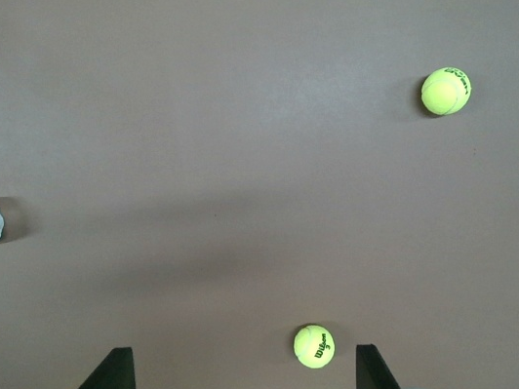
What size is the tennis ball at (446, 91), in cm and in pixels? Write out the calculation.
Physical size ≈ 6.5 cm
Edges: (446, 67), (446, 114)
Size in the image = 114 - 67 = 47 px
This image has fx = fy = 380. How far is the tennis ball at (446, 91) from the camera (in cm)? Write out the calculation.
Depth = focal length × physical size / size in the image = 380 × 6.5 / 47 = 52.6 cm
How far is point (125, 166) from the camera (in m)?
0.610
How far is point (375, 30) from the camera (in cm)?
56.8
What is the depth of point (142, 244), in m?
0.636
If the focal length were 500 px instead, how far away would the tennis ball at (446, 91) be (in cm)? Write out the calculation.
Depth = focal length × physical size / size in the image = 500 × 6.5 / 47 = 69.1 cm
